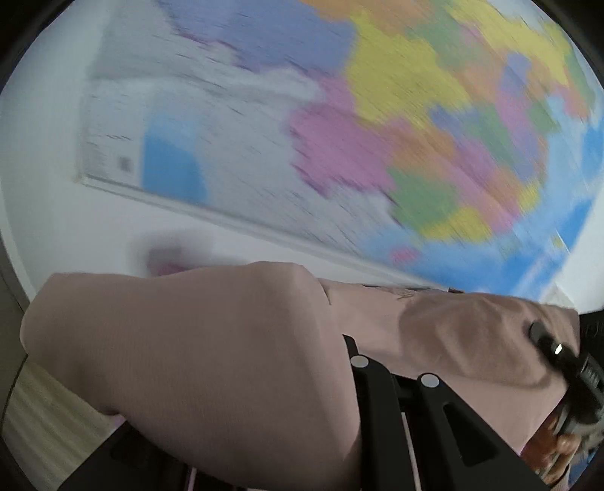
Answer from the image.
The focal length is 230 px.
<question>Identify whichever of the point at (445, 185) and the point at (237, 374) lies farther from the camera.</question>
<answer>Of the point at (445, 185) and the point at (237, 374), the one with the larger depth is the point at (445, 185).</answer>
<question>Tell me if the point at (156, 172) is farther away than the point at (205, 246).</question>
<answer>No.</answer>
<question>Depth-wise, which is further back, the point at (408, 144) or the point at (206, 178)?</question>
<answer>Of the point at (408, 144) and the point at (206, 178), the one sitting further away is the point at (206, 178).</answer>
